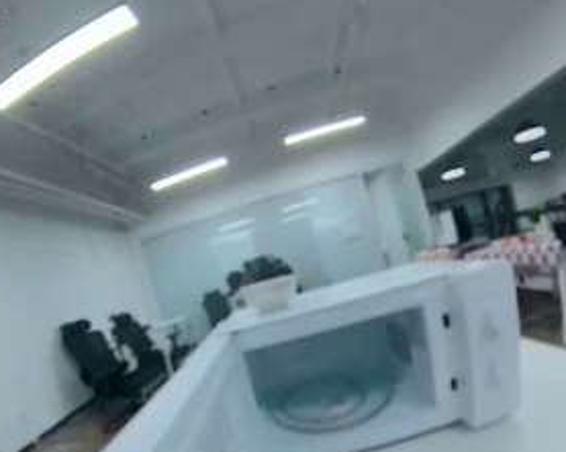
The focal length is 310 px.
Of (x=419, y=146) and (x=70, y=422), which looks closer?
(x=70, y=422)

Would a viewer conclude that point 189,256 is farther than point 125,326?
Yes

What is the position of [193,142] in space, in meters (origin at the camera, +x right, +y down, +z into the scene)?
(-1.515, -1.512, 5.351)

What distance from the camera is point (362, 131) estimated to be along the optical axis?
19.480ft

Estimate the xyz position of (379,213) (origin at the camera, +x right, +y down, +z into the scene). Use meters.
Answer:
(1.748, -0.253, 5.804)

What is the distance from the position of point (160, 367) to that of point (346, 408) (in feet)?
9.799

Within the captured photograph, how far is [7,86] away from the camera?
63.71 inches

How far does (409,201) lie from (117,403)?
5.770 m

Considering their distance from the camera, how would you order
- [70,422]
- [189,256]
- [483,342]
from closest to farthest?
[483,342]
[70,422]
[189,256]

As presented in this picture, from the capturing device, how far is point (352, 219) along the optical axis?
224.98 inches

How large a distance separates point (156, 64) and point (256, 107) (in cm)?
184.1

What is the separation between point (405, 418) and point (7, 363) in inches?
132.04

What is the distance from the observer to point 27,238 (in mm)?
2930

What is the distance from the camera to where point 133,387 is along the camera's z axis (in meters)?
2.372

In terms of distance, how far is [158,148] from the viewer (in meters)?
4.892

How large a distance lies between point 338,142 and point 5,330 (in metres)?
5.852

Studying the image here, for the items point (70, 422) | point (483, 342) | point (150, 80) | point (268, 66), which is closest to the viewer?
point (483, 342)

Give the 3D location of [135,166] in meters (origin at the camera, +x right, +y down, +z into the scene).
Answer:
(-2.554, -1.159, 5.204)

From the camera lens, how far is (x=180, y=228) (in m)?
5.569

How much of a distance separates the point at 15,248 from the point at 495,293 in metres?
3.979

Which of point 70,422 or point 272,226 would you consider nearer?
point 70,422

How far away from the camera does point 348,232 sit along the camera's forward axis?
18.611 feet

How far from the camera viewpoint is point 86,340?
8.403 feet
